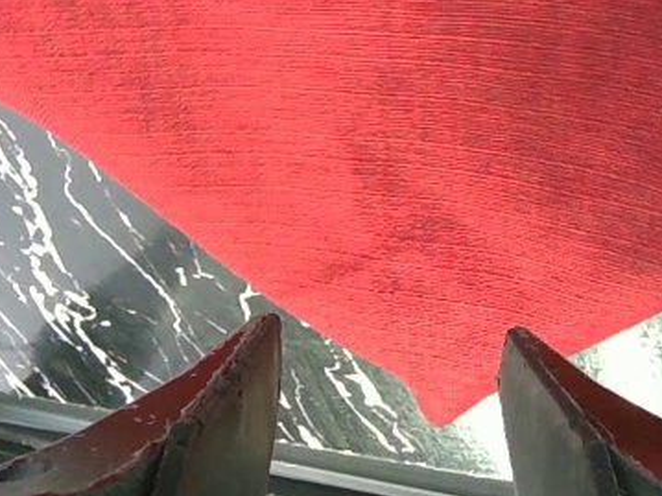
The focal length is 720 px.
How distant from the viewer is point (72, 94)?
20.4 cm

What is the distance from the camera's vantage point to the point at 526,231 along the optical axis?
0.17 meters

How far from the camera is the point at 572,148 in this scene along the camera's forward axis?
5.93 inches

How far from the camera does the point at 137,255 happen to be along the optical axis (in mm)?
285

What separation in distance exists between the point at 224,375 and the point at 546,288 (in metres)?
0.09

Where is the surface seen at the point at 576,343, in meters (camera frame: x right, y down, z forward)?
(0.062, 0.024, 0.179)

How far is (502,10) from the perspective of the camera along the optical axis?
14.1 cm

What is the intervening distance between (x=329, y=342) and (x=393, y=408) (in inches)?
1.32

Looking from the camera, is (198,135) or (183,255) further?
(183,255)

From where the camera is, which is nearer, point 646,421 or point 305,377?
point 646,421

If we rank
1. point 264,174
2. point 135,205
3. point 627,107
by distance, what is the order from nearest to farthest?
1. point 627,107
2. point 264,174
3. point 135,205

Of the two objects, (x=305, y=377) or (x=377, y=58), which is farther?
(x=305, y=377)

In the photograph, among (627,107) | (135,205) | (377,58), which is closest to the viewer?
(627,107)

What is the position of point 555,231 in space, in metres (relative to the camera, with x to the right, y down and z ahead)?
(0.052, -0.004, 0.163)

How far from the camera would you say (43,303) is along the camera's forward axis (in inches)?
14.10

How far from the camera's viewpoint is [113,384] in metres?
0.38

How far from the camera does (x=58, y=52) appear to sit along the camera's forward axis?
0.20 metres

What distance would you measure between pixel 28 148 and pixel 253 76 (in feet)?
0.46

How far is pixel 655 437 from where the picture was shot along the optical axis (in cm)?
8.2

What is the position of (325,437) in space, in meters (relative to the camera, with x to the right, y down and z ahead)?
(-0.002, 0.077, 0.295)

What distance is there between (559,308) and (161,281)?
0.17 m

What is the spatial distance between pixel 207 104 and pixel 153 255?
0.11 meters

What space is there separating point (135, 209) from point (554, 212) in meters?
0.16
